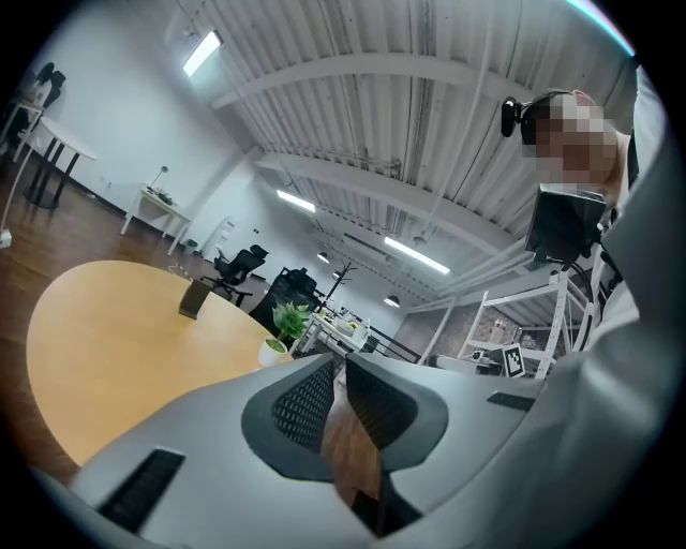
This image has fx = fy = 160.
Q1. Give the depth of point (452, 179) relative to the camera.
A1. Approximately 161.5 cm.

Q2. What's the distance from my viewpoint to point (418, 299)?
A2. Approximately 509.7 cm.

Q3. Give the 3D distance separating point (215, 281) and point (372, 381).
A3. Approximately 333.6 cm.

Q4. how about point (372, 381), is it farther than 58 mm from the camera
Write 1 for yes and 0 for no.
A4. 1

